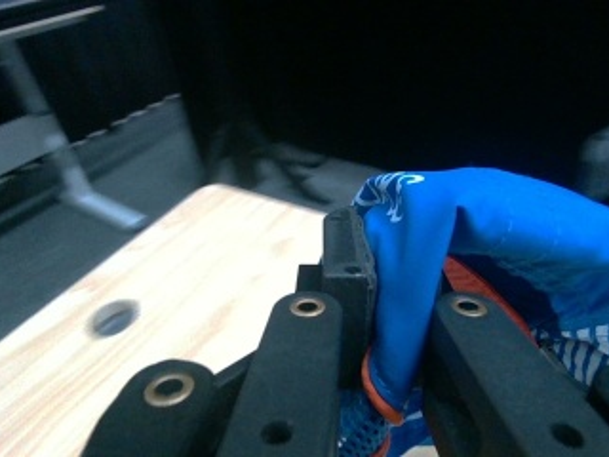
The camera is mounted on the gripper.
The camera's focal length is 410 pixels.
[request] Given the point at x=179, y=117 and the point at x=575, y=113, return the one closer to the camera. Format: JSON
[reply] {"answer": "point at x=575, y=113"}
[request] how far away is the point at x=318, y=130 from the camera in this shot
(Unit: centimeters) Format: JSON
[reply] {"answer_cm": 169}
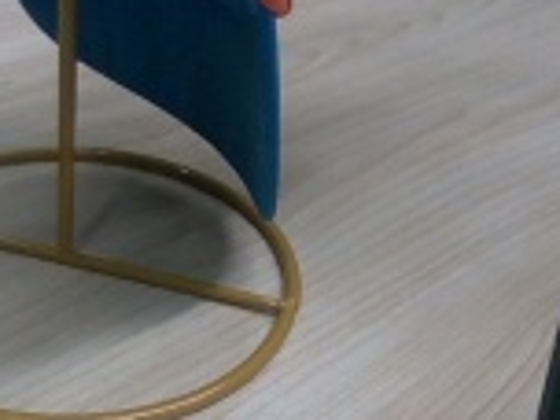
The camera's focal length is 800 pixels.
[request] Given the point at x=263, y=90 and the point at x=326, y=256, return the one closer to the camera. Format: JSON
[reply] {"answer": "point at x=263, y=90"}
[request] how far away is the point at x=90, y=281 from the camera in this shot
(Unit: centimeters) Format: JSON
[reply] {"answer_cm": 27}
